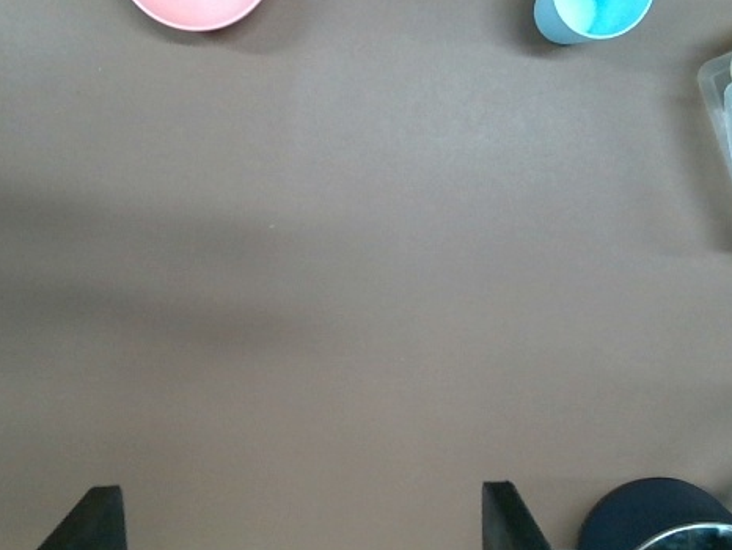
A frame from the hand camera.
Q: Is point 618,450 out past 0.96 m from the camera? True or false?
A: False.
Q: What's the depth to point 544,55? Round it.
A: 0.54 m.
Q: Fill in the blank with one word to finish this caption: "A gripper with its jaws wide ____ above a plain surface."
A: Open
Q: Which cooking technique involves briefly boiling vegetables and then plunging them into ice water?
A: Blanching
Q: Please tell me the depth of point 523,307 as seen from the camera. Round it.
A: 0.58 m.
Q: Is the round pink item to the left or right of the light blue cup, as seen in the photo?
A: Left
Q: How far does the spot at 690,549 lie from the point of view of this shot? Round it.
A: 0.55 m.
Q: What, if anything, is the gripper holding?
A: The gripper isn't holding anything.
